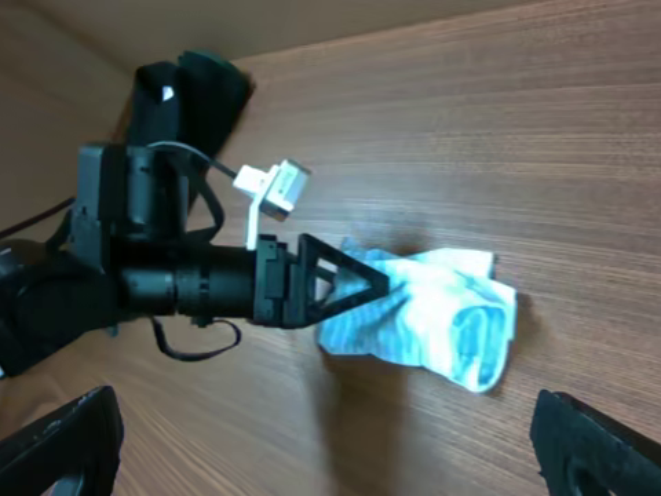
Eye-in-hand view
Question: Looking down from my wrist, is the cloth at (438, 325) off to my left?
Answer: No.

Question: Along the gripper's pointing direction, would the cloth at (438, 325) lie beyond a 0.1 m advance?
Answer: Yes.

